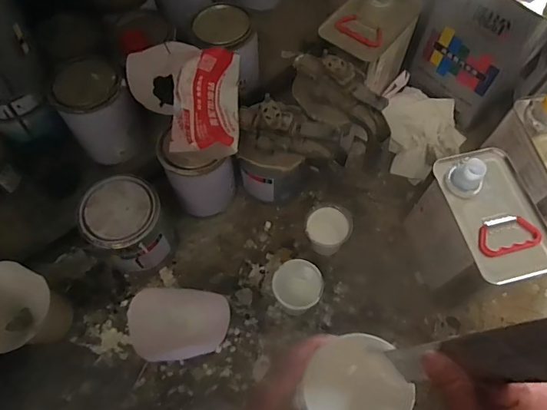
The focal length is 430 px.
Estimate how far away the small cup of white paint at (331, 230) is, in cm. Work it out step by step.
Edges: (328, 204), (328, 256)
True span: about 8.1 cm
Span in the image = 256 - 204 = 52 px
Distance from the camera = focal length * true span / span in the image = 430 * 8.1 / 52 = 67.0 cm
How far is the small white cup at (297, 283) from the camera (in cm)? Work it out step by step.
Edges: (297, 258), (297, 314)
True span: about 8.2 cm
Span in the image = 314 - 258 = 56 px
Distance from the camera = focal length * true span / span in the image = 430 * 8.2 / 56 = 63.0 cm
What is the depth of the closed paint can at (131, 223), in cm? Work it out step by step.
Edges: (79, 230), (172, 230)
True span: about 13.6 cm
Span in the image = 172 - 79 = 93 px
Distance from the camera = focal length * true span / span in the image = 430 * 13.6 / 93 = 62.9 cm
